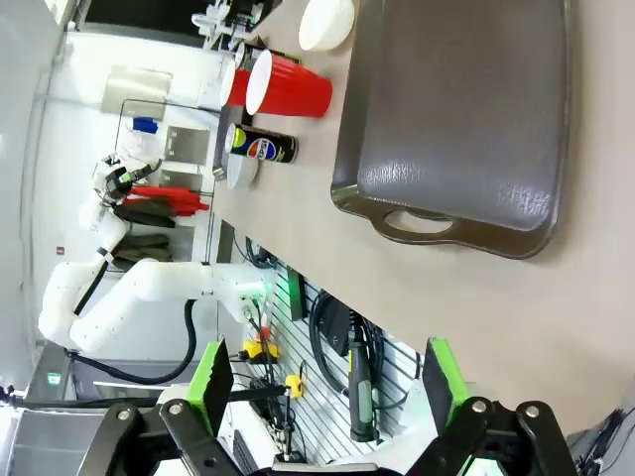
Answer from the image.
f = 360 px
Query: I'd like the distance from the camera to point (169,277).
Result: It's about 0.928 meters away.
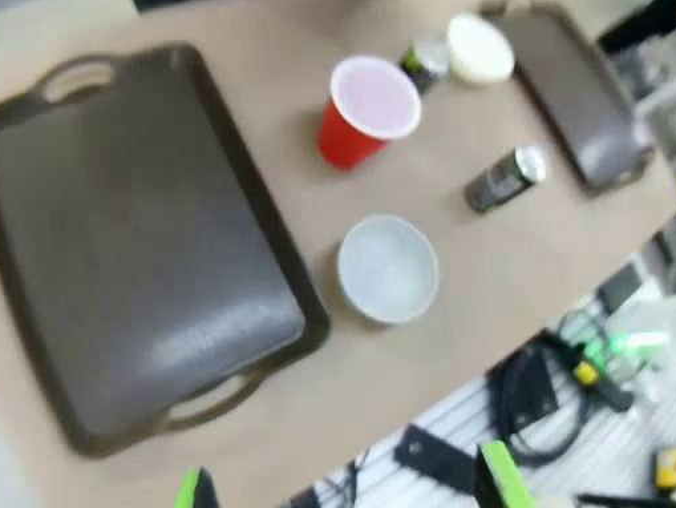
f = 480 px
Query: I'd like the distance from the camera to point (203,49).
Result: It's about 0.547 meters away.
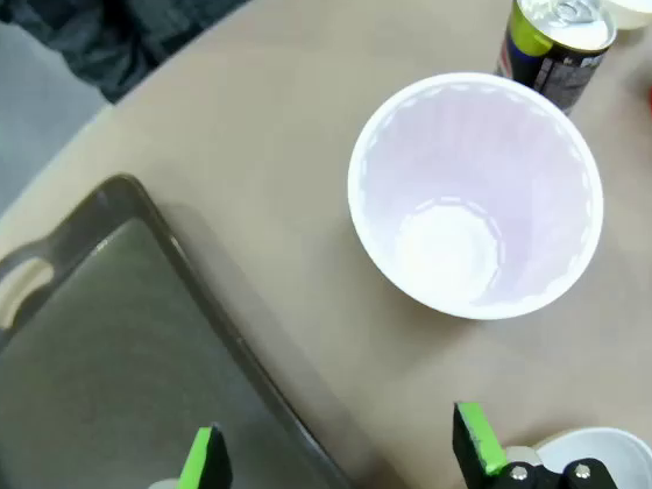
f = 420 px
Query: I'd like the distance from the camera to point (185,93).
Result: It's about 0.283 meters away.
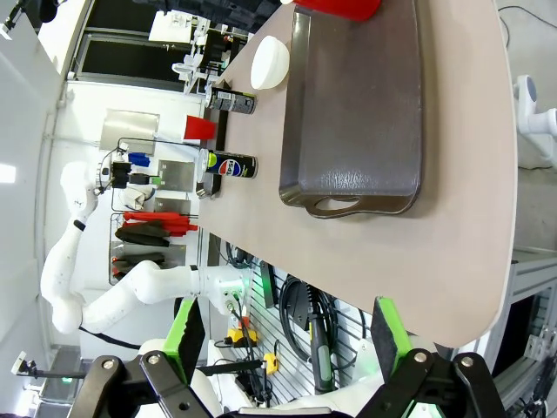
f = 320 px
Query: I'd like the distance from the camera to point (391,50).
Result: It's about 0.317 meters away.
